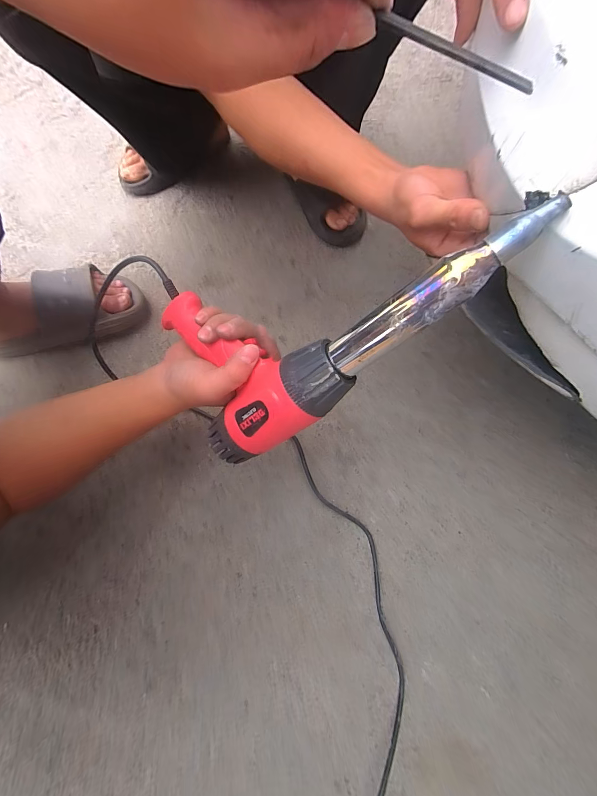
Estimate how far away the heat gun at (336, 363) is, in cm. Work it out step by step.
Edges: (194, 353), (570, 199)
Actual size ~ 32.6 cm
Apparent size = sqrt((570 - 194)**2 + (353 - 199)**2) = 406 px
Focal length ~ 310 px
Depth = focal length * actual size / apparent size = 310 * 32.6 / 406 = 24.9 cm
